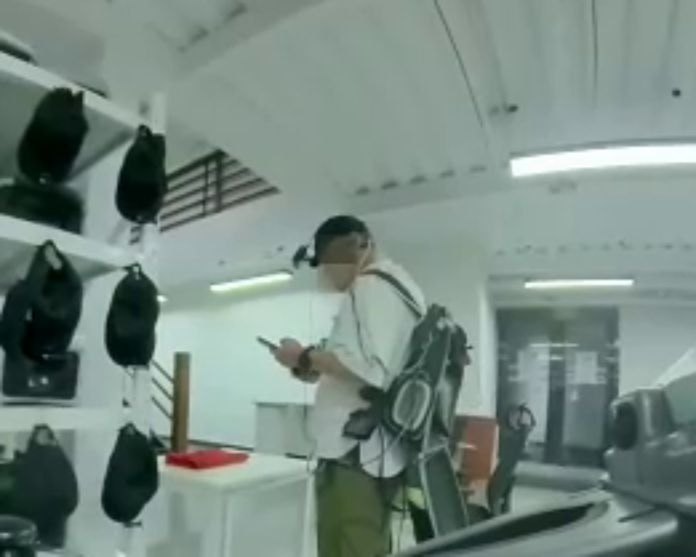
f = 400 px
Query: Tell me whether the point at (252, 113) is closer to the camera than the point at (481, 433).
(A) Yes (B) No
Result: A
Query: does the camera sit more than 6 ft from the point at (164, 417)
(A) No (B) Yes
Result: B
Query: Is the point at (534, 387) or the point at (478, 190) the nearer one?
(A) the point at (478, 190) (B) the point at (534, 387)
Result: A
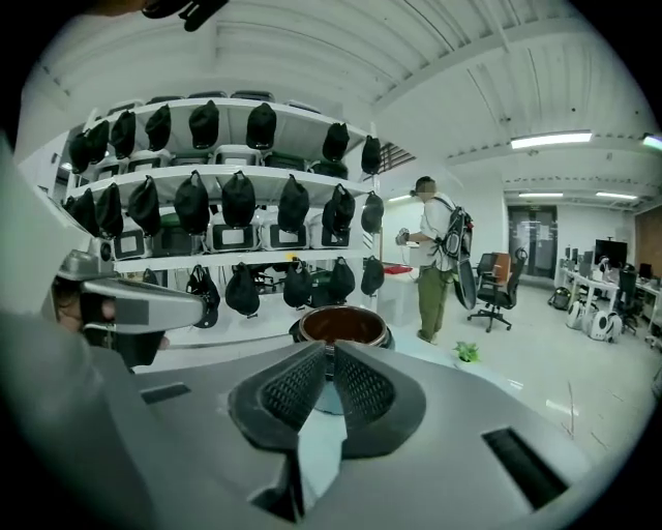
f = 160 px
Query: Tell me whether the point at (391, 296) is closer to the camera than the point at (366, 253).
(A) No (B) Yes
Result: A
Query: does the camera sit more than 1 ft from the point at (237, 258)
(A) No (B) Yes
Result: B
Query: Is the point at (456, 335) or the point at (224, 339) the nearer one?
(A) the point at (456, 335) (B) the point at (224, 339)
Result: B
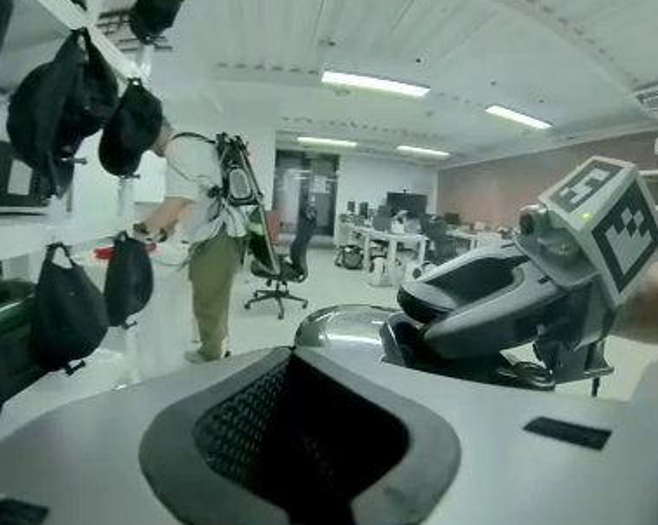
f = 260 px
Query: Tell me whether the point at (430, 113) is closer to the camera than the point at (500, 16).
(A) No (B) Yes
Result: A
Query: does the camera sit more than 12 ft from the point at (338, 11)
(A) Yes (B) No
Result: B
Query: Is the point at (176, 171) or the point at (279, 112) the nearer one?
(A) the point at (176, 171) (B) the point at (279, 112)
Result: A
